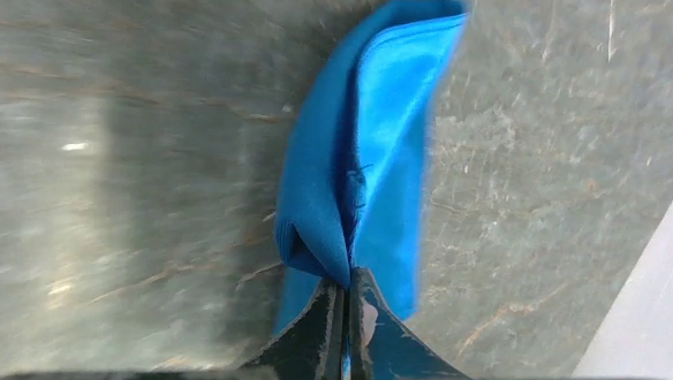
closer to viewer the point at (87, 23) vs the point at (198, 150): The point at (87, 23)
closer: the point at (22, 200) or the point at (506, 53): The point at (22, 200)
camera proximity the point at (506, 127) vs the point at (665, 175): The point at (506, 127)
the point at (148, 187) z distance from camera: 243 mm
